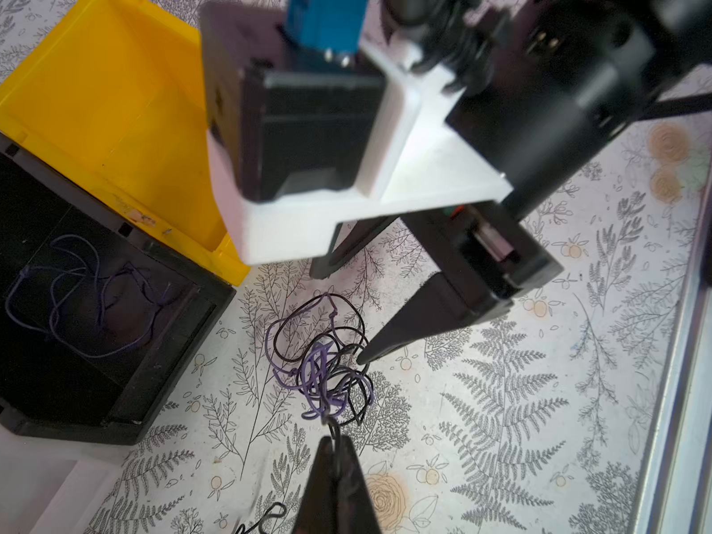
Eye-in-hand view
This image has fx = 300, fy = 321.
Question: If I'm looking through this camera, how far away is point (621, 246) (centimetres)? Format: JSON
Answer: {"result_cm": 26.7}

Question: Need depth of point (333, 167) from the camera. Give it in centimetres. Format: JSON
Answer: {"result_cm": 7.1}

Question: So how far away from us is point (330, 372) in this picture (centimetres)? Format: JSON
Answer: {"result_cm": 23.0}

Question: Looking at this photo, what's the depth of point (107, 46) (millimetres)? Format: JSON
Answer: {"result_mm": 211}

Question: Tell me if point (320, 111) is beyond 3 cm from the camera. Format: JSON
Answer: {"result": true}

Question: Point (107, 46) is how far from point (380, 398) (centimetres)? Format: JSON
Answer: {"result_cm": 31.8}

